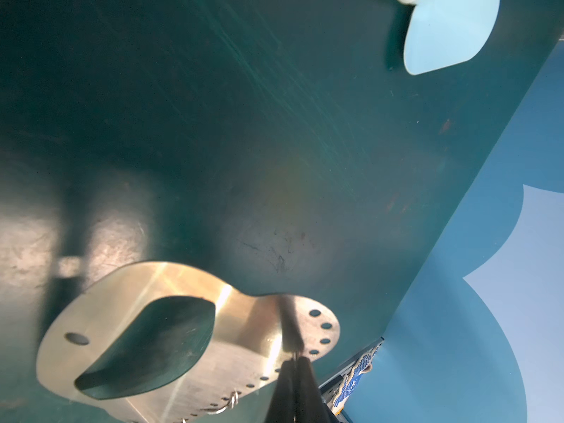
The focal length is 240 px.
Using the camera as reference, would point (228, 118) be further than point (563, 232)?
No

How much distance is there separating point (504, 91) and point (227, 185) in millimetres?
440

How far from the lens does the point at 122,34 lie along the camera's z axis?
82 mm

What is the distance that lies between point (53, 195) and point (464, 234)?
61.9 cm

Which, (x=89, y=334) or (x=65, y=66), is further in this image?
(x=89, y=334)

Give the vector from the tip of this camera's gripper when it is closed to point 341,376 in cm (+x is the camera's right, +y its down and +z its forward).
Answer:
(12.0, 26.5, 37.5)

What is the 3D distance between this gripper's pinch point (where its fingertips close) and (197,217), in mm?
80

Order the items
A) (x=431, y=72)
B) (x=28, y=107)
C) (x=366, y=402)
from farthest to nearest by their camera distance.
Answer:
(x=366, y=402) > (x=431, y=72) > (x=28, y=107)

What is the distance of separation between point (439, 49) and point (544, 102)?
1.503 ft

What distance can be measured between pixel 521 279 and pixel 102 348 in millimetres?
642

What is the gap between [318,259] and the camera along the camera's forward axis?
215 mm

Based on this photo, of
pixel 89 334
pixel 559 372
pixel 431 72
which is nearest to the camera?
pixel 89 334

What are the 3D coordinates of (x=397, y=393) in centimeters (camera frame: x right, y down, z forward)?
(29.6, 43.5, 55.5)

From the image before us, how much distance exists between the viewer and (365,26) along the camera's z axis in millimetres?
139

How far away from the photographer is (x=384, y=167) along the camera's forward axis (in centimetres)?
21.9

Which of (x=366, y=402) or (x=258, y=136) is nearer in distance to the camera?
(x=258, y=136)

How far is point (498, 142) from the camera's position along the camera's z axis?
454mm

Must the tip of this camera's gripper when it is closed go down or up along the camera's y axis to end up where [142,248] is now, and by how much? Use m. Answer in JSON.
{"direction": "up", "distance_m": 0.042}

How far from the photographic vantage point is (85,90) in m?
0.082

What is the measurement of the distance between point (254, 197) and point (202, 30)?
0.073 m

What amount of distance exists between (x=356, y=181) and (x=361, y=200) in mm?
28

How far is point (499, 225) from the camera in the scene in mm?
453

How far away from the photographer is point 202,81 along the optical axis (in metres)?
0.101

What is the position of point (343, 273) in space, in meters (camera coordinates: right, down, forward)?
(0.070, 0.067, 0.261)

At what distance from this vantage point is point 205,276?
0.463 ft

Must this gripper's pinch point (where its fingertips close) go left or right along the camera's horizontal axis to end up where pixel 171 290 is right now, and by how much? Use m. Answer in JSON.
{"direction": "left", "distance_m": 0.065}

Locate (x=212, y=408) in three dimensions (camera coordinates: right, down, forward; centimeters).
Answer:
(-6.5, 17.1, 20.9)
